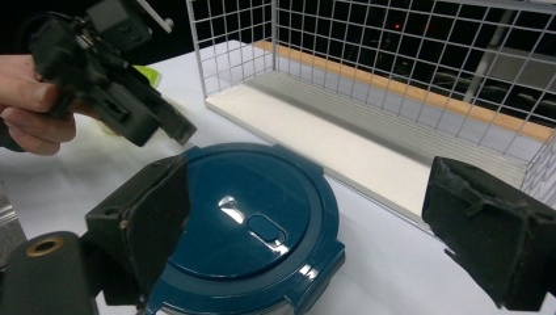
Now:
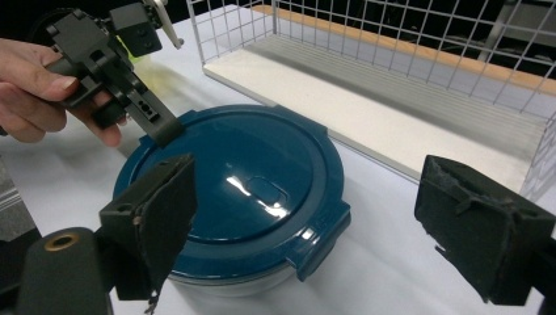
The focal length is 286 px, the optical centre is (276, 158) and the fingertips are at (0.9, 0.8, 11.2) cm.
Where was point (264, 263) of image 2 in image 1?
[262, 301]
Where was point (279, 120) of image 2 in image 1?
[279, 159]
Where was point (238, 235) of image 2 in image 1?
[236, 272]
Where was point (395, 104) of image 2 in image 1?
[387, 143]
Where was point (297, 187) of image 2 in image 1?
[295, 225]
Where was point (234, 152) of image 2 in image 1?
[235, 190]
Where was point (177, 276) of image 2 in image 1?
[173, 310]
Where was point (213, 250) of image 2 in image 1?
[211, 286]
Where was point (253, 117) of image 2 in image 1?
[254, 155]
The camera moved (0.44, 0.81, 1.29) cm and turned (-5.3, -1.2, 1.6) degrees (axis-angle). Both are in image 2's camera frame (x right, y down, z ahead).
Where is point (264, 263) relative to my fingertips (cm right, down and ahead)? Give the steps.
Match in image 1: (262, 301)
Lens distortion: small
With the camera's turn undone = (262, 301) rotated by (5.3, 1.2, -1.6) degrees = (272, 269)
Parallax in x = 272 - 264 = 8 px, too small to triangulate
Depth by eye: about 14.2 cm
Right of the camera = (x - centre x) * depth / focal length = (264 - 276) * 14.2 / 286 = -0.6 cm
Down from the camera = (y - centre y) * depth / focal length = (263 - 158) * 14.2 / 286 = 5.2 cm
Offset = (right, down, depth) - fingertips = (-0.6, 5.2, 14.2) - (0.9, 0.8, 11.2) = (-1.5, 4.4, 3.0) cm
Between the fingers? no
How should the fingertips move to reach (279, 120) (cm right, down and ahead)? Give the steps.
Match in image 1: (279, 159)
Lens distortion: small, but the shift is too small to rely on once the turn is undone
Depth by eye: about 22.0 cm
Right of the camera = (x - centre x) * depth / focal length = (279 - 276) * 22.0 / 286 = 0.2 cm
Down from the camera = (y - centre y) * depth / focal length = (120 - 158) * 22.0 / 286 = -2.9 cm
Offset = (right, down, depth) - fingertips = (0.2, -2.9, 22.0) - (0.9, 0.8, 11.2) = (-0.7, -3.7, 10.8) cm
Between the fingers? no
